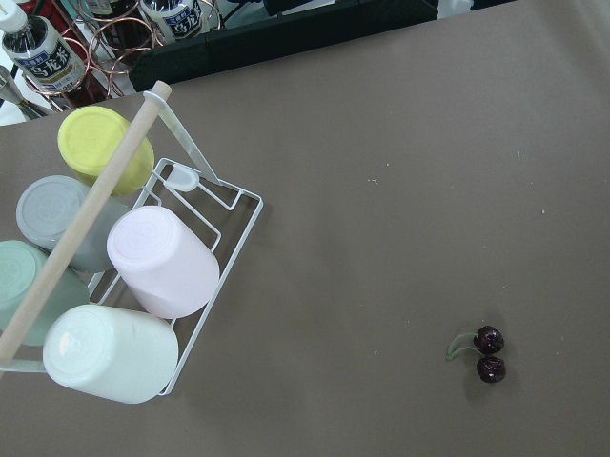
How wide must the gripper open to fit around the cup at x=166, y=266?
a: 2.4 centimeters
b: 3.9 centimeters
c: 6.5 centimeters
d: 10.6 centimeters
c: 6.5 centimeters
How much does the cup at x=166, y=266 measure along its longest side?
a: 9.9 centimeters
b: 45.6 centimeters
c: 21.3 centimeters
d: 4.6 centimeters
a: 9.9 centimeters
Estimate the camera's range to the cup at x=166, y=266.
a: 17.2 centimeters
b: 61.2 centimeters
c: 32.4 centimeters
c: 32.4 centimeters
